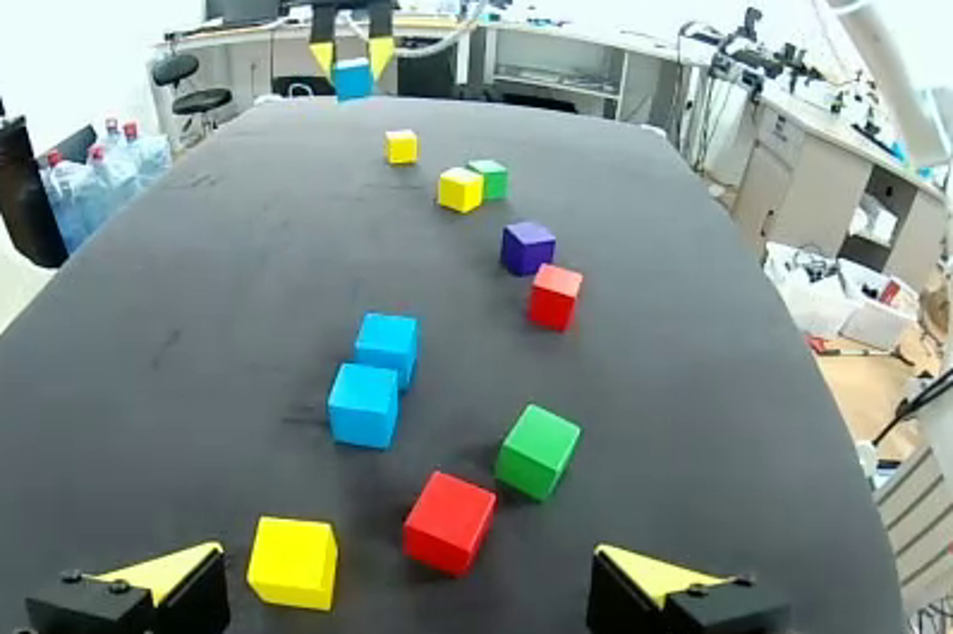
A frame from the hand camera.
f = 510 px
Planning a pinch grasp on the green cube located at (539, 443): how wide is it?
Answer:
The real width of the green cube located at (539, 443) is roughly 0.030 m.
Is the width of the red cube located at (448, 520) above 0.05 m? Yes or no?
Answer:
No.
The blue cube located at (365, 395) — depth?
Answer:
The blue cube located at (365, 395) is at a depth of 0.253 m.
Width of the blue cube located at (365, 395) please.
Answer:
The blue cube located at (365, 395) is roughly 0.033 m across.
